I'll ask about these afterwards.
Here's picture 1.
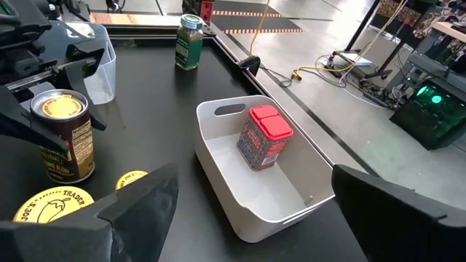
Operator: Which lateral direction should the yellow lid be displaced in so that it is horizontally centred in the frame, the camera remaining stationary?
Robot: Right
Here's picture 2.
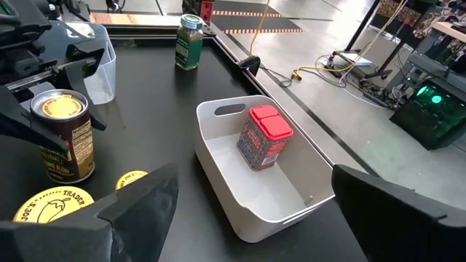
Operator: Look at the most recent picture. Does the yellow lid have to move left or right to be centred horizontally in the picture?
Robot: Right
